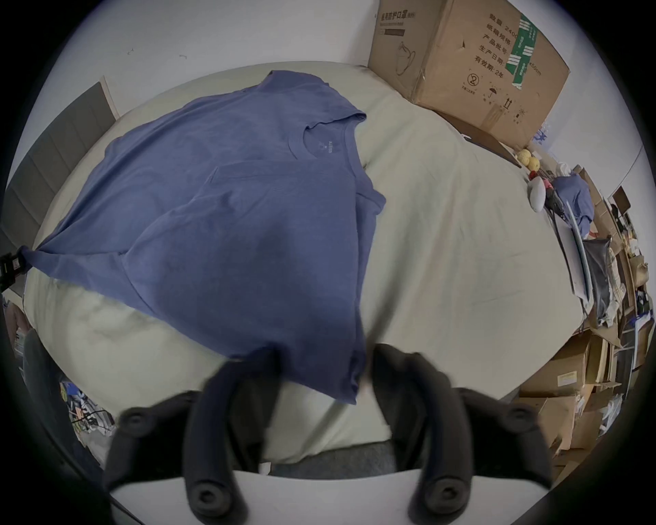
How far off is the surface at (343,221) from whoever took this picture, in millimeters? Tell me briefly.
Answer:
The range from the camera to the surface at (343,221) is 205 millimeters.
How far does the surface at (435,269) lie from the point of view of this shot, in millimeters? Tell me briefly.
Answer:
The camera sees the surface at (435,269) at a depth of 155 millimeters.
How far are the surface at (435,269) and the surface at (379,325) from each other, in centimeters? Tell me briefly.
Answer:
The surface at (435,269) and the surface at (379,325) are 7 centimeters apart.
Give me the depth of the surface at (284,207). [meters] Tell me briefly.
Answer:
Looking through the camera, the surface at (284,207) is about 0.21 meters away.
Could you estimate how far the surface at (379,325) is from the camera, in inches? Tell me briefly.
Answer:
In camera coordinates, the surface at (379,325) has a depth of 5 inches.
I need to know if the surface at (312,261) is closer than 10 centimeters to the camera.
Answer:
no
